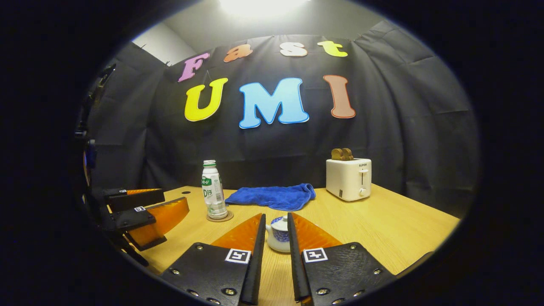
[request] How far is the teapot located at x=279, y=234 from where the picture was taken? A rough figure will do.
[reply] 199 mm
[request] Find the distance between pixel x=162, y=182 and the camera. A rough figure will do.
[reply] 726 mm
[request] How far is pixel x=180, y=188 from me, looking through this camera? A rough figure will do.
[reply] 706 mm
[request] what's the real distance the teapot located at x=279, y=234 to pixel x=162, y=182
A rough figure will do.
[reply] 963 mm
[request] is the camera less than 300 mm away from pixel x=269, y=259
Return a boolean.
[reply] true
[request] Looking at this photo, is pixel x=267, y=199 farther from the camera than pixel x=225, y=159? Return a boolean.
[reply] false
